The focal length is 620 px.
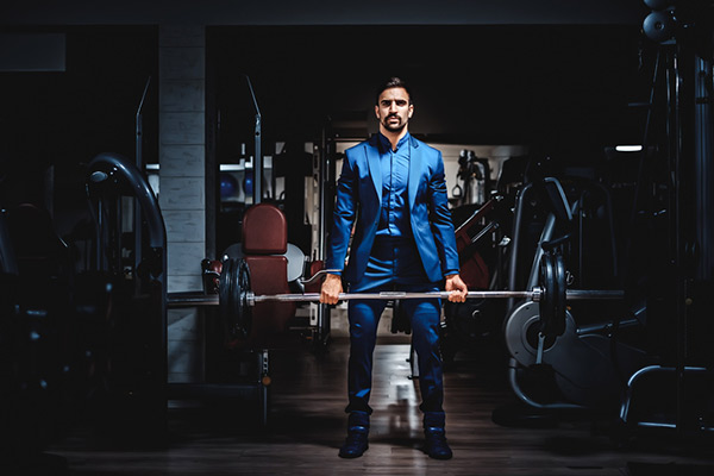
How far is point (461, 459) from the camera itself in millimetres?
2711

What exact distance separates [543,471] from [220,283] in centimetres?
159

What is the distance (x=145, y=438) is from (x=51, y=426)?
1.31 metres

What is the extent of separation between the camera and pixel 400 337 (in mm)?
6805

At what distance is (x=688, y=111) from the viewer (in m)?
2.78

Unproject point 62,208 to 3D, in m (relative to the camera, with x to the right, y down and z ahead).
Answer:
(-3.89, -0.39, 8.16)

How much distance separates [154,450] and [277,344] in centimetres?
78

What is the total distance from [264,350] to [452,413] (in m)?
1.13

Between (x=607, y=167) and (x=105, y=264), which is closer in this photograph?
(x=105, y=264)

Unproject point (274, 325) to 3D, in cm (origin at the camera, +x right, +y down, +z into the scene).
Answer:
(-45, 47, 332)

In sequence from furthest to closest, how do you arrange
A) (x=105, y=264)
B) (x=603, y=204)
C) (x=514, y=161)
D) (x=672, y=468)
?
(x=514, y=161), (x=603, y=204), (x=105, y=264), (x=672, y=468)

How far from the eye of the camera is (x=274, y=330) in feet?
10.8

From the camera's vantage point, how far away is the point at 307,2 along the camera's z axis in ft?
12.8

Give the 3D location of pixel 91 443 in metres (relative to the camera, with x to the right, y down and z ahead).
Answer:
(-1.29, 1.00, 2.99)

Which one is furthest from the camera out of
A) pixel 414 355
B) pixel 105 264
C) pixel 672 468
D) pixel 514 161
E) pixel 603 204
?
pixel 514 161

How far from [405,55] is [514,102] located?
2.20 metres

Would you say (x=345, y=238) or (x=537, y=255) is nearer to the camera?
(x=345, y=238)

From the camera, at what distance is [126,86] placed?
631 cm

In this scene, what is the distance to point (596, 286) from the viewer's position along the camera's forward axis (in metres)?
3.99

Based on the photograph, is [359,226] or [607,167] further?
[607,167]

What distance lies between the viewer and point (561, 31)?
3.95 m

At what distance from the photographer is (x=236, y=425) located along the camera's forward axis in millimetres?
3297

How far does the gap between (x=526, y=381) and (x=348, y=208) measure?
1820 millimetres
